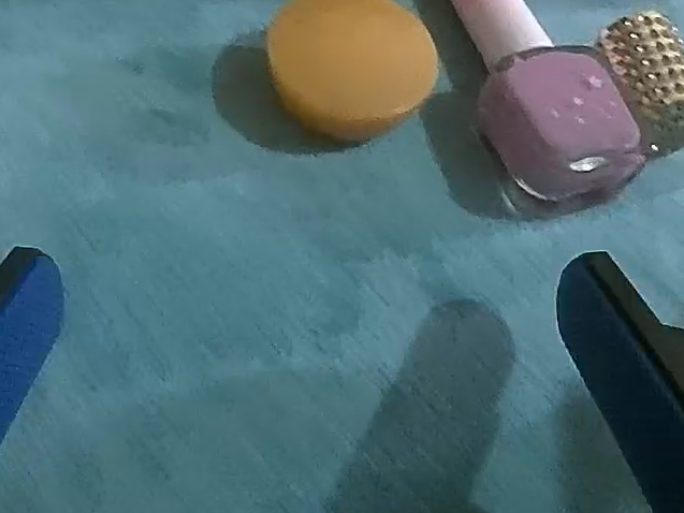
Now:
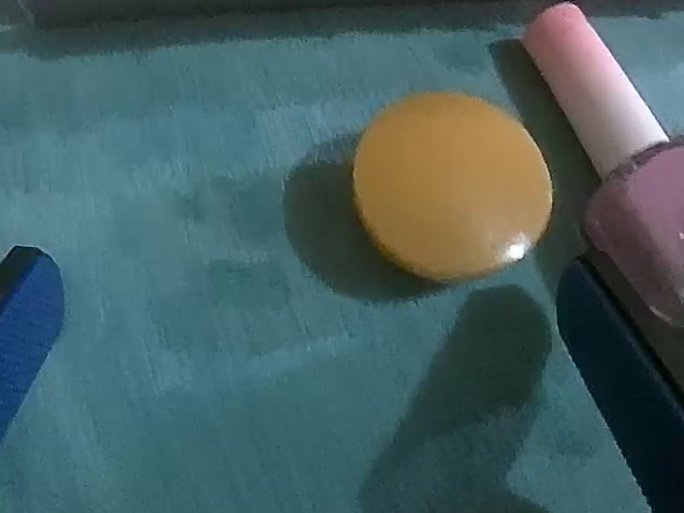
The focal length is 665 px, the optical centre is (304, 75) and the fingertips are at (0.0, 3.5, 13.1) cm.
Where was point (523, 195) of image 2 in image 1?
[412, 68]
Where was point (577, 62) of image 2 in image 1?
out of view
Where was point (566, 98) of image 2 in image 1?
[465, 12]
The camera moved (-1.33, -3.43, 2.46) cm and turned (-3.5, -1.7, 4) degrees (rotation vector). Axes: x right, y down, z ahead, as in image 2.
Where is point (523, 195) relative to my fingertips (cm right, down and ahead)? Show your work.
In image 1: (412, 68)
Lens distortion: small
Without the rotation = (412, 68) rotated by (3.5, 1.7, -4) degrees = (431, 19)
Shift in y = 19 - 195 = -176 px
Pixels from centre = 19 - 75 = -56 px
Depth = (focal length * move down - pixels from centre * move ahead) / shift = (665 * (-3.43) - (-56) * 2.46) / (-176) = (-2280.95 - (-137.76)) / (-176) = -2143.19 / (-176) = 12.2 cm
Right of the camera ≈ 4.2 cm
Down from the camera ≈ 2.3 cm
Offset = (right, down, depth) - fingertips = (4.2, 2.3, 12.2) - (0.0, 3.5, 13.1) = (4.2, -1.2, -0.9) cm
If I closed now, would that point be between the fingertips? maybe
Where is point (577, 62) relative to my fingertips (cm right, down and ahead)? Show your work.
In image 1: out of view, so can't triangulate
Depth ≈ 13.9 cm
Right of the camera ≈ 6.0 cm
Down from the camera ≈ -0.3 cm
Offset = (right, down, depth) - fingertips = (6.0, -0.3, 13.9) - (0.0, 3.5, 13.1) = (6.0, -3.8, 0.8) cm
If I closed now, would that point be between the fingertips? no
